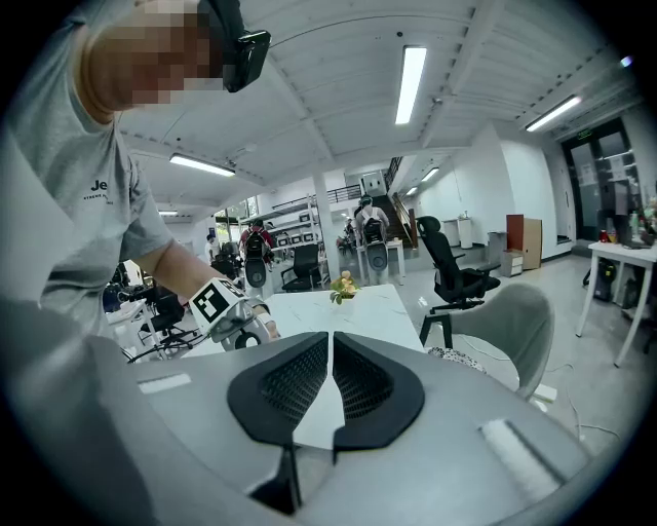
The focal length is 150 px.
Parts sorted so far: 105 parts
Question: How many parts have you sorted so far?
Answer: I have sorted 105 parts so far.

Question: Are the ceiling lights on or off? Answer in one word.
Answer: On

Question: Is the distance from the camera to the tabletop at (358, 307) smaller than the distance from the camera to the point at (389, 245)? Answer yes or no.
Answer: Yes

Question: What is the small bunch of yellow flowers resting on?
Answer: The yellow flowers are on the white table.

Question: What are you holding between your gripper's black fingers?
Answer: I'm not holding anything between my gripper's fingers.

